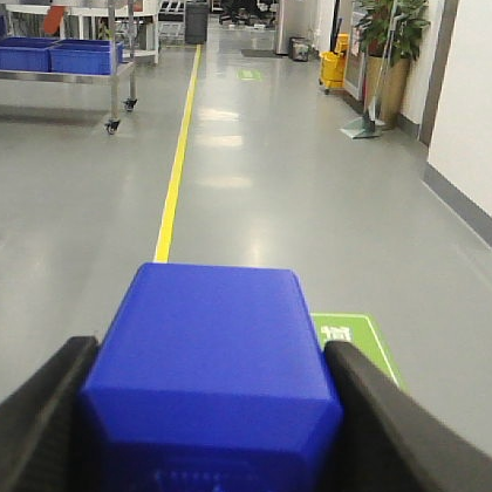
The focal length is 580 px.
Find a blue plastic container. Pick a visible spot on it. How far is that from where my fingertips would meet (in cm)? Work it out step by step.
Where the fingertips would meet: at (214, 383), depth ≈ 12.0 cm
Blue plastic container: at (209, 402), depth ≈ 10.0 cm
Ahead = object depth - fingertip depth = 10.0 - 12.0 = -2.0 cm
Right of the fingertips ≈ -0.1 cm
Down from the fingertips ≈ -0.2 cm
Distance = √(ahead² + right² + down²) = √((-2.0)² + (-0.1)² + (-0.2)²) = 2.0 cm
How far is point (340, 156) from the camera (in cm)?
376.9
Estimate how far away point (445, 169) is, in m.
3.072
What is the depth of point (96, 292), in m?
2.101
